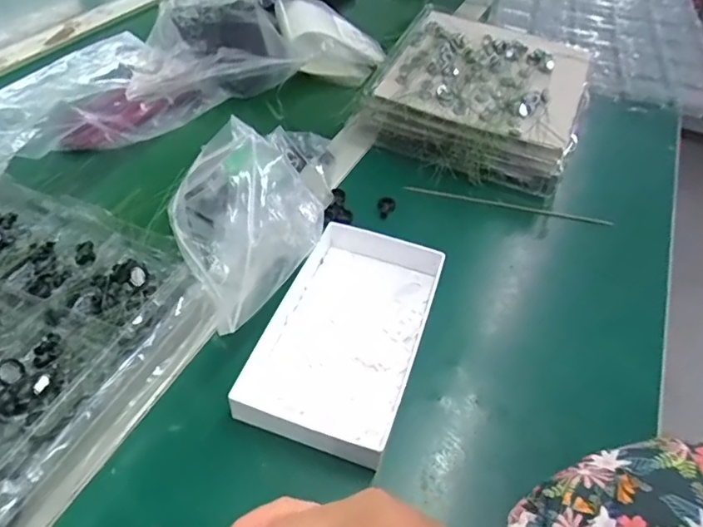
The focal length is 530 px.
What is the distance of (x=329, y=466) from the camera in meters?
0.323

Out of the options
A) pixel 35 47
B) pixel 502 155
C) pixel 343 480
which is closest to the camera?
pixel 343 480

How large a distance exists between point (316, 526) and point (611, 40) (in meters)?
0.855

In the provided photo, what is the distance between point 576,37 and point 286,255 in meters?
0.660

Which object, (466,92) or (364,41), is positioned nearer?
(466,92)

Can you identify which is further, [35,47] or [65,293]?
[35,47]

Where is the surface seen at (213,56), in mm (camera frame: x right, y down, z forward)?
(-149, -224, 572)

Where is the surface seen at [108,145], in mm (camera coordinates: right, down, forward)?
(-253, -123, 551)

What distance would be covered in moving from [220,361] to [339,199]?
0.196 meters

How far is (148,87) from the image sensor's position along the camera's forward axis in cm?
55.8

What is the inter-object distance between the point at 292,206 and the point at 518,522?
0.228 metres

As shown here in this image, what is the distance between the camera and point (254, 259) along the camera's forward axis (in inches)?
13.70

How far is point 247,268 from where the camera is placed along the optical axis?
0.347 m

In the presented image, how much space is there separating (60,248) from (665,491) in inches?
15.90

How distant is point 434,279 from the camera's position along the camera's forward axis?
0.427 m

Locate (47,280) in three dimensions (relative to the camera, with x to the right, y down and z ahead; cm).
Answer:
(-20.6, 1.2, 35.8)

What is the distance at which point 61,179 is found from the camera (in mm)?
565

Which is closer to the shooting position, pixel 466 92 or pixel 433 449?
pixel 433 449

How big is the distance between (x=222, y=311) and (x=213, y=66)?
325 millimetres

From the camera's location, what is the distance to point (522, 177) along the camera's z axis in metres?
0.517

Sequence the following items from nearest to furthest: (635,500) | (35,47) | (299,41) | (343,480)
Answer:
(635,500), (343,480), (299,41), (35,47)

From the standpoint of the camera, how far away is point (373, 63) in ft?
2.164

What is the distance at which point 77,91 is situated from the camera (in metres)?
0.572
